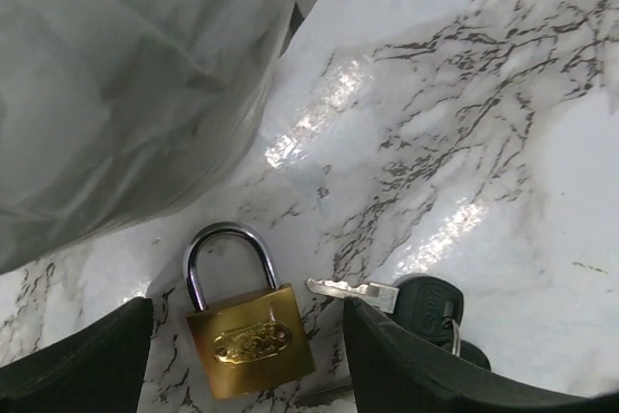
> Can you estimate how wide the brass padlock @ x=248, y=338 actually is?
About 1.4 inches
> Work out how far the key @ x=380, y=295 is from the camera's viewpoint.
About 6.0 inches
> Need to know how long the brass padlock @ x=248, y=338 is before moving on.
About 2.3 inches
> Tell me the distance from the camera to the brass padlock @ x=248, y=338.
About 5.7 inches
